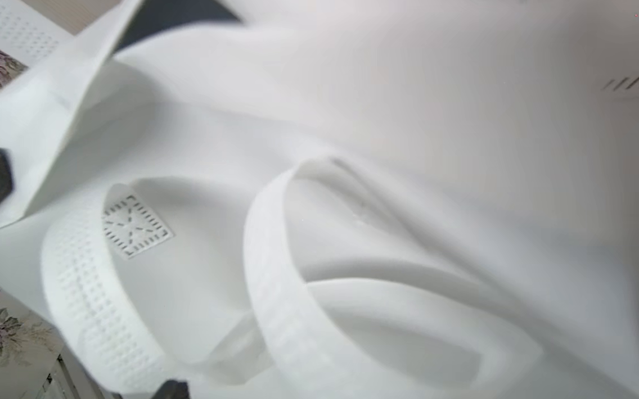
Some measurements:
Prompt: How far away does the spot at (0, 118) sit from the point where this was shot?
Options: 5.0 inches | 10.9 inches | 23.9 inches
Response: 5.0 inches

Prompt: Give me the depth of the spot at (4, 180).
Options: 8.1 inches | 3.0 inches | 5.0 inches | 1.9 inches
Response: 5.0 inches

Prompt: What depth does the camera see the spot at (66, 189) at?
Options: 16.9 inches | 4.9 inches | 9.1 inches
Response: 4.9 inches

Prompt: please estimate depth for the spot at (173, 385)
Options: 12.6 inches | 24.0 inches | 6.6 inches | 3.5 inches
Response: 3.5 inches

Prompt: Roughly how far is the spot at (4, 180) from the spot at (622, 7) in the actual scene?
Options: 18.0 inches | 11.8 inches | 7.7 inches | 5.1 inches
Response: 11.8 inches

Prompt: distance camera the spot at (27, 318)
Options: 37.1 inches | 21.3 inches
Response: 21.3 inches

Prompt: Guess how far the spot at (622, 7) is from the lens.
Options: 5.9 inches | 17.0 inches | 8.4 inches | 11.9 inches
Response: 8.4 inches

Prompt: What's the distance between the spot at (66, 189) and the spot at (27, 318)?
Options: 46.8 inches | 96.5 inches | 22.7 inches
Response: 22.7 inches

